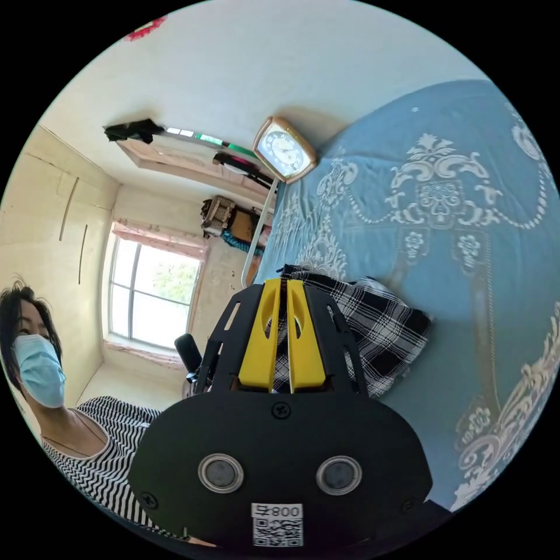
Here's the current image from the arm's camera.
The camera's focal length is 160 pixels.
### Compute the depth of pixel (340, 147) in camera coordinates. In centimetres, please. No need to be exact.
Looks like 70 centimetres.

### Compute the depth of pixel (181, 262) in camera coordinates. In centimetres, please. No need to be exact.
Looks like 347 centimetres.

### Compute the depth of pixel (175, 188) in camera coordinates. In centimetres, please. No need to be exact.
Looks like 257 centimetres.

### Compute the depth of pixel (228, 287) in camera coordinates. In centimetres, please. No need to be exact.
Looks like 396 centimetres.

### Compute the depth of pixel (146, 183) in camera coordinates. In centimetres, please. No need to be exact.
Looks like 238 centimetres.

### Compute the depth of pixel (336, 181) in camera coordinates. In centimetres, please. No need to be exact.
Looks like 69 centimetres.

